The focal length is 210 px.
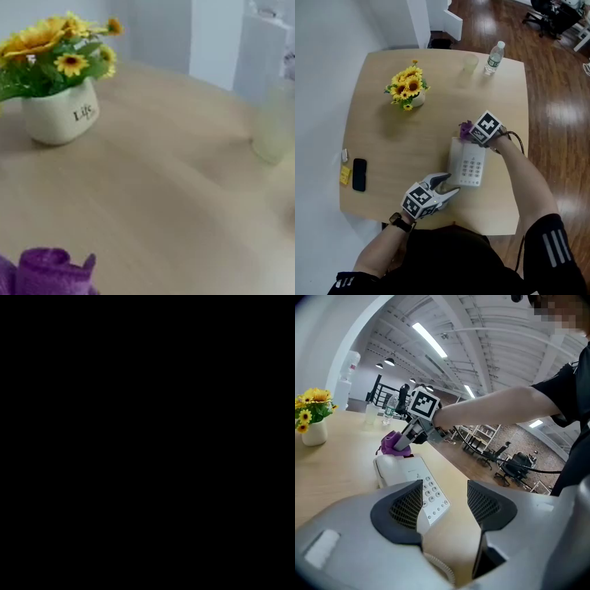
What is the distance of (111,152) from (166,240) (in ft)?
0.48

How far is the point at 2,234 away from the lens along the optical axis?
0.593ft

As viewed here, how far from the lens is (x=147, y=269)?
0.18 meters

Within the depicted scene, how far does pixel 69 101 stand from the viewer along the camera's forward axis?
0.30 m

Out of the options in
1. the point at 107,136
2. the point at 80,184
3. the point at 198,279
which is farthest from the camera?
the point at 107,136

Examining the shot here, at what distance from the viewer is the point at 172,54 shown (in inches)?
36.04

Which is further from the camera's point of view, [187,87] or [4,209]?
[187,87]

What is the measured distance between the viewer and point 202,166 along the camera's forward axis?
0.30 metres

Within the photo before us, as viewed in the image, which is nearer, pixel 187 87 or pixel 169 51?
pixel 187 87

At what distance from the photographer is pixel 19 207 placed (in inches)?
8.44

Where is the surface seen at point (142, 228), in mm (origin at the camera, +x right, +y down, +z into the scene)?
(-1, 82, 217)

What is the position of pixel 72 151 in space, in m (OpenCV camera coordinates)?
(-0.108, 0.002, 0.306)

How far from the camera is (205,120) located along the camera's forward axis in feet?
1.29

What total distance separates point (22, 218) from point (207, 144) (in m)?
0.28

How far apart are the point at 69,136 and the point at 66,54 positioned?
12.6cm

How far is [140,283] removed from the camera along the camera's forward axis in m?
0.17

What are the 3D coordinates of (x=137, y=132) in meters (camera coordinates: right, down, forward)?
(-0.014, -0.023, 0.350)

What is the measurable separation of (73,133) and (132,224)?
0.18 metres

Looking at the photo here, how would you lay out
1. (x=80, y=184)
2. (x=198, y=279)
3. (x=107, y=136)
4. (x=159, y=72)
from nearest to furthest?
(x=198, y=279) → (x=80, y=184) → (x=107, y=136) → (x=159, y=72)

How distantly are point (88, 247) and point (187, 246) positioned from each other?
0.10 meters

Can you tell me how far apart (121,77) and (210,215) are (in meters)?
0.39

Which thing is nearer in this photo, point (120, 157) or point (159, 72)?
point (120, 157)

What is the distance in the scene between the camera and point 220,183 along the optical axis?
28.4 centimetres
